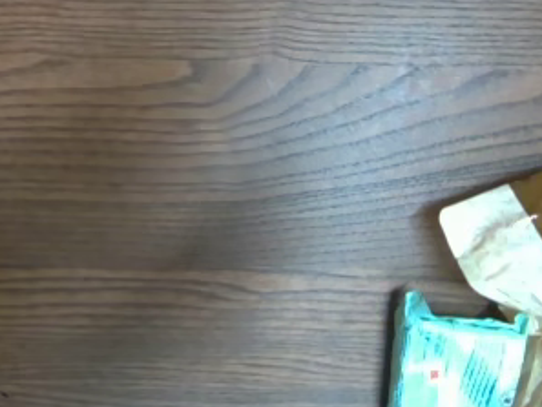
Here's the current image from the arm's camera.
[request] How far is point (227, 345) from where the picture was taken, in cm?
[reply] 35.5 cm
[request] depth from camera for point (115, 170)
Give it in cm.
[reply] 34.3 cm
[request] how far away is point (367, 75) from the camera in this shot
Give it in cm.
[reply] 34.6 cm
[request] Looking at this photo, what's the depth of point (188, 281), in cm?
[reply] 35.0 cm
[request] Depth reading at point (482, 108), in cm?
[reply] 35.1 cm
